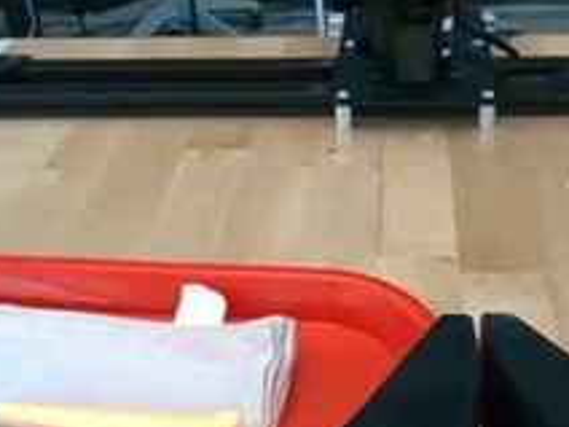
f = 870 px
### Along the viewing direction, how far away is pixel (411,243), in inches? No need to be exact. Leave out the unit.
20

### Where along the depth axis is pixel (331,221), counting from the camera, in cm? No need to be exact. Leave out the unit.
53

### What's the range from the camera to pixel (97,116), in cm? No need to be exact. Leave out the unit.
67

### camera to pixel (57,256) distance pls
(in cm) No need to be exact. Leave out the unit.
51

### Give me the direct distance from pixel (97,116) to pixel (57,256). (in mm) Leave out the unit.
186

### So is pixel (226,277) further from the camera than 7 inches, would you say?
yes

